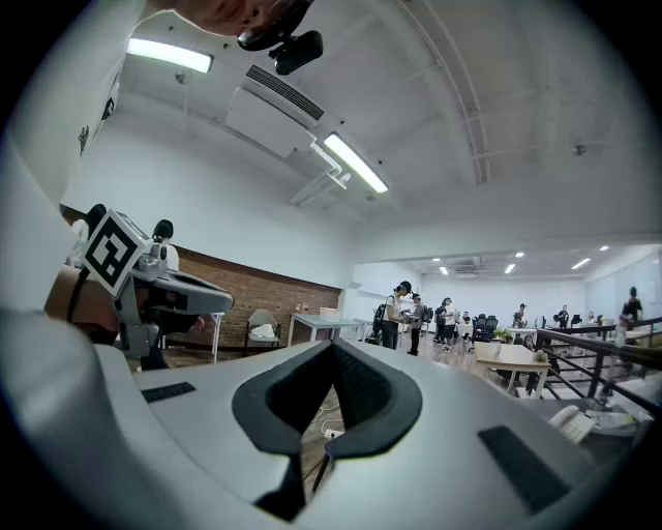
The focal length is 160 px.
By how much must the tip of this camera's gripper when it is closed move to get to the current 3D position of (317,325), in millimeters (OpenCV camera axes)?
(-251, 924, 2211)

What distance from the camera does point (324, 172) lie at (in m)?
1.911

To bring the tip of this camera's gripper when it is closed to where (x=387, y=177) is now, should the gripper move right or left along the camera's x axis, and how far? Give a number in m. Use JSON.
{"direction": "right", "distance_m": 1.004}

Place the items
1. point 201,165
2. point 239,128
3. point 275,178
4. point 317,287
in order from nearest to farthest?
point 239,128
point 201,165
point 275,178
point 317,287

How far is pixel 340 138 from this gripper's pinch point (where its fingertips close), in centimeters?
202.8

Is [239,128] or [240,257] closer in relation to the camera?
[239,128]

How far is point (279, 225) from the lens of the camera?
2716 millimetres

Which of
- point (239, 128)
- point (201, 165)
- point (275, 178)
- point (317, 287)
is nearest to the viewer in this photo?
point (239, 128)

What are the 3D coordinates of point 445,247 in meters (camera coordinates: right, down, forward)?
(1.949, -0.257, 2.386)

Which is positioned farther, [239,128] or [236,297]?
[236,297]

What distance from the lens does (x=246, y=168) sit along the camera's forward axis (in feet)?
7.431

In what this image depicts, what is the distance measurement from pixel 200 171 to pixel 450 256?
433.2cm

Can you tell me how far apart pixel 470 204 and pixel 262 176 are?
12.247ft

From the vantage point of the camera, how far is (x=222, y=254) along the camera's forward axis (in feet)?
6.826

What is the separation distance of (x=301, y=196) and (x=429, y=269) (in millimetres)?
5711

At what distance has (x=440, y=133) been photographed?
1538 millimetres

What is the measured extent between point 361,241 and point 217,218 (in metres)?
3.077

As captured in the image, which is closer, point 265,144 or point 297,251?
point 265,144

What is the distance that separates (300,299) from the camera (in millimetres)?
3060

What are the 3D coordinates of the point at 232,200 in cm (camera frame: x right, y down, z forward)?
(-162.5, -99.9, 215.1)

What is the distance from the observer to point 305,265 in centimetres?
306.4

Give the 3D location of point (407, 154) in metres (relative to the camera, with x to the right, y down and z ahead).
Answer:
(1.167, -1.717, 2.063)

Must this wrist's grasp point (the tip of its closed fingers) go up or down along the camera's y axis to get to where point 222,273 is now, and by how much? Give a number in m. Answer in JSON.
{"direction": "down", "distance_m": 0.123}

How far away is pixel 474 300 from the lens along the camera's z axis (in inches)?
184.48

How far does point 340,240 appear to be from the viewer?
3.707m

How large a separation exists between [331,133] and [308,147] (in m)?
0.312

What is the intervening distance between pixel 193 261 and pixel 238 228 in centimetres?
85.0
